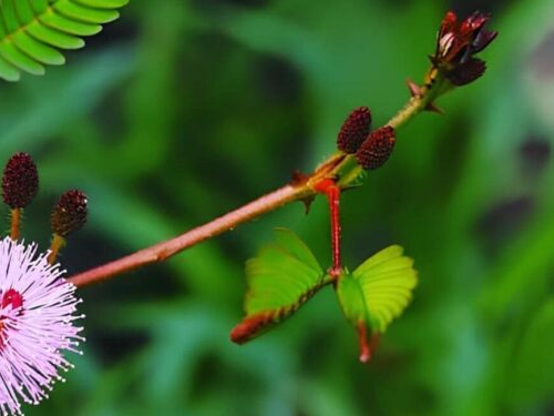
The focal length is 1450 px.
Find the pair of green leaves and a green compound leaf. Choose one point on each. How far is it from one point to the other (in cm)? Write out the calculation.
Pair of green leaves: pixel (306, 277), depth ≈ 15.0 cm
Green compound leaf: pixel (278, 284), depth ≈ 14.9 cm
Offset in the image plane ≈ 0.3 cm
Depth offset = 15.0 - 14.9 = 0.1 cm
Straight-line distance = √(offset in the image plane² + depth offset²) = √(0.3² + 0.1²) = 0.3 cm
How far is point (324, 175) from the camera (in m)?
0.158
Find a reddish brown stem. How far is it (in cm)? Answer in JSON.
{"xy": [195, 235], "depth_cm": 15.7}
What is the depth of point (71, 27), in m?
0.165
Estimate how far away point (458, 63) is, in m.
0.148
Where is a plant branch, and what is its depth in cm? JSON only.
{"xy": [265, 202], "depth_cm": 15.7}
